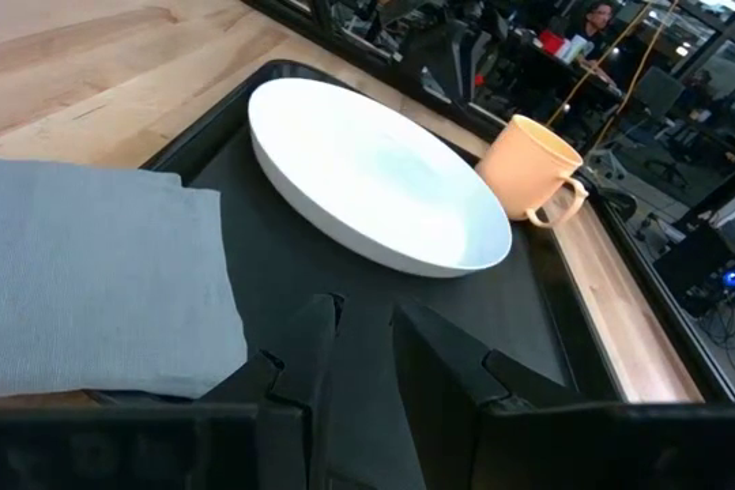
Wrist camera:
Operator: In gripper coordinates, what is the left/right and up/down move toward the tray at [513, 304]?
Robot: Aligning the claw with the tray at [513, 304] in the end effector's frame takes 14.1 cm to the right and 11.9 cm down.
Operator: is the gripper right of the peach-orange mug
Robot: no
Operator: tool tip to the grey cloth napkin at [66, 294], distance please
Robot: It's 14.1 cm.
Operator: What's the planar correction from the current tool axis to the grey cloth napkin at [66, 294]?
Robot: Move 12.1 cm to the left and 2.7 cm down.
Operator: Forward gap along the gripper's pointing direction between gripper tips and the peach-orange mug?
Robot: 34.4 cm.
